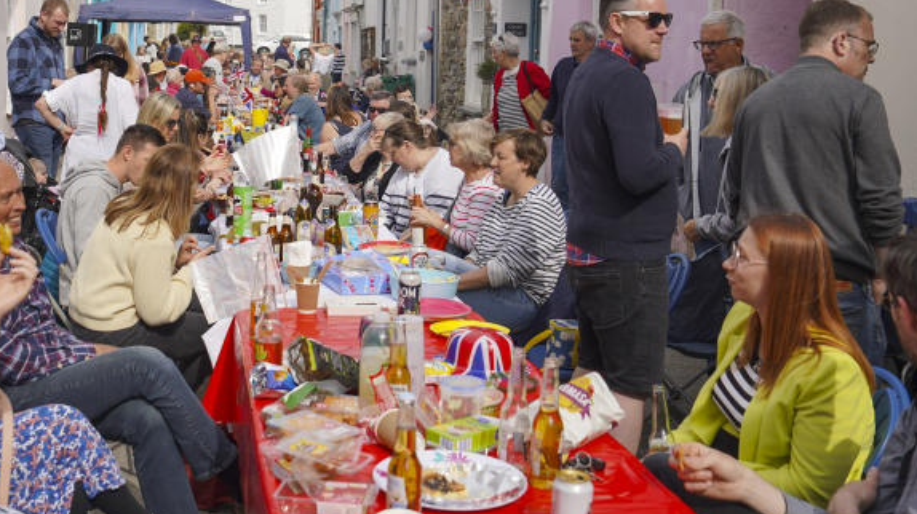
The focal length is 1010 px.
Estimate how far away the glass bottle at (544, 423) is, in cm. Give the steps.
Edge pixels: (551, 358), (542, 489)
True size ≈ 31.6 cm
Size in the image = √((551 - 542)² + (489 - 358)²) = 131 px
Distance from the camera = focal length × true size / size in the image = 1010 × 31.6 / 131 = 243.6 cm
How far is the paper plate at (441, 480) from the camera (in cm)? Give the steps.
Edge pixels: (372, 474), (527, 488)
True size ≈ 36.8 cm
Size in the image = √((527 - 372)² + (488 - 474)²) = 156 px
Distance from the camera = focal length × true size / size in the image = 1010 × 36.8 / 156 = 238.3 cm
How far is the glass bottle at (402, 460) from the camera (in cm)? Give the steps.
Edge pixels: (407, 396), (403, 508)
True size ≈ 25.0 cm
Size in the image = √((407 - 403)² + (508 - 396)²) = 112 px
Distance from the camera = focal length × true size / size in the image = 1010 × 25.0 / 112 = 225.4 cm
